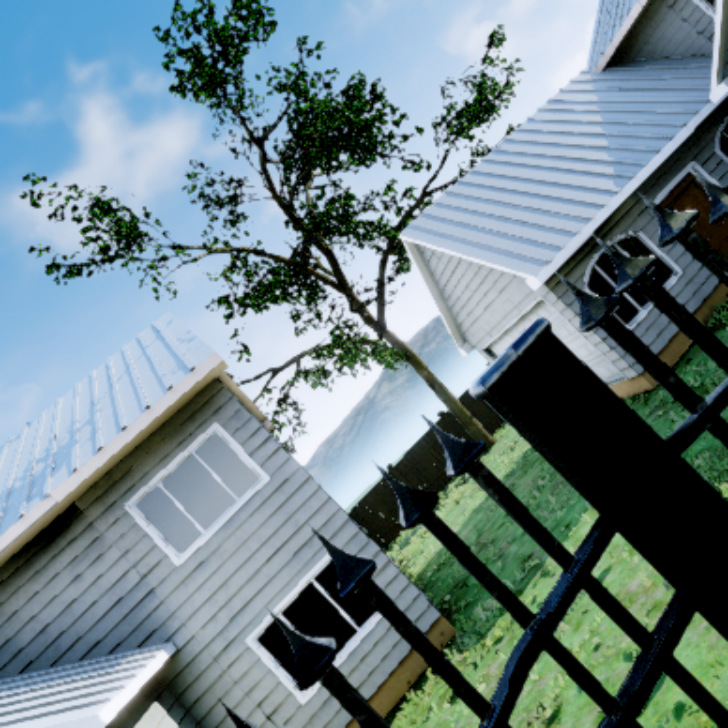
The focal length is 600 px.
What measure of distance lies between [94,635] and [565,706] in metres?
7.45

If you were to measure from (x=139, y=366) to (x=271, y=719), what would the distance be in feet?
23.6

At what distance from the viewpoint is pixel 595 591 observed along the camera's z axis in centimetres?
154

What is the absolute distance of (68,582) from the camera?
407 inches

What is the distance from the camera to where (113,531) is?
1054 cm

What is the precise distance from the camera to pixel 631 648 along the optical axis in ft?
20.3

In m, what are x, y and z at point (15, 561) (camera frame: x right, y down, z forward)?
(-5.54, 3.12, 10.37)

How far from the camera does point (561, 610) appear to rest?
1.52 metres

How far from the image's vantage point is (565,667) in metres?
1.50

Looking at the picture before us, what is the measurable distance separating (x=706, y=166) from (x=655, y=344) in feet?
15.2

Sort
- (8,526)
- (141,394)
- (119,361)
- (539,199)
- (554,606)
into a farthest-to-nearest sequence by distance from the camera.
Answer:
(119,361) → (539,199) → (141,394) → (8,526) → (554,606)

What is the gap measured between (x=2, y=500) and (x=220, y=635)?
4.56 metres

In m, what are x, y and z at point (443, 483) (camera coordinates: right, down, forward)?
(3.32, 4.73, 24.57)

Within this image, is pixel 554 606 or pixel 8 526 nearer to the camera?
pixel 554 606

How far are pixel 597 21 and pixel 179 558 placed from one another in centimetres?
1821

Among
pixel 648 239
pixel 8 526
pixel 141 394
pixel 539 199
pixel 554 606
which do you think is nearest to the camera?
pixel 554 606

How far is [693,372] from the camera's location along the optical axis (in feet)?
35.8

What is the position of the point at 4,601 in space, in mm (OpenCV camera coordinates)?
(-5624, 3693, 10264)

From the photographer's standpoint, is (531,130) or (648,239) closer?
(648,239)

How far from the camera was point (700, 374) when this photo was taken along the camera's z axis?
10498 millimetres

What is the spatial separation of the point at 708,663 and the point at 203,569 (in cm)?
779

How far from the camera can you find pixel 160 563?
1048 centimetres
